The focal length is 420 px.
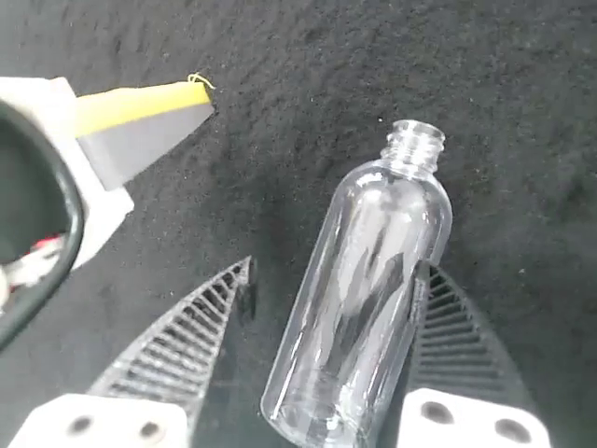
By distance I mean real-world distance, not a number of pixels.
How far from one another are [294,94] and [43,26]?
22.4cm

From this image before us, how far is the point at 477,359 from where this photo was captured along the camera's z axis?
89mm

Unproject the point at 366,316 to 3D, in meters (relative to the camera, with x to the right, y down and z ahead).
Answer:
(0.021, 0.028, 0.122)

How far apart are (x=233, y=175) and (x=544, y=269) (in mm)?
136

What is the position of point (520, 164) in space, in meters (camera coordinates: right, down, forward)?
(0.080, -0.019, 0.150)

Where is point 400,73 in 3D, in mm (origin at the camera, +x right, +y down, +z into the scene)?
(44, -61, 176)

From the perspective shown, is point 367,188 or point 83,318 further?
point 83,318

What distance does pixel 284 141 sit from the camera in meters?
0.197

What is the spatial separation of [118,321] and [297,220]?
0.116m

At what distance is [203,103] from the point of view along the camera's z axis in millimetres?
156

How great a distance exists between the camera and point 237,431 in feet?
0.605

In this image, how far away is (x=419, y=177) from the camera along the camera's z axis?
0.131 meters

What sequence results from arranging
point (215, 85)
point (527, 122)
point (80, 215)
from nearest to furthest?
point (80, 215) → point (527, 122) → point (215, 85)

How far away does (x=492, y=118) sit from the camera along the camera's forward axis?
0.157 m

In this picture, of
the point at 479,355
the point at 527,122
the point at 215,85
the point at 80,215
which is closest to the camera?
the point at 479,355

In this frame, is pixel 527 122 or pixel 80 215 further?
pixel 527 122

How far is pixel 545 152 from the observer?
14.7 centimetres

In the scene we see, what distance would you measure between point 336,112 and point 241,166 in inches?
2.07

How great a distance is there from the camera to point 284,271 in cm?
18.6

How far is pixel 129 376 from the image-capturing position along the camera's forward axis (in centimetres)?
8.6

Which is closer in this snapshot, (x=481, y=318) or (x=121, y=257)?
(x=481, y=318)

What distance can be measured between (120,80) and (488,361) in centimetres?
24.7

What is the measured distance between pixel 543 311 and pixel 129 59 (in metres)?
0.248
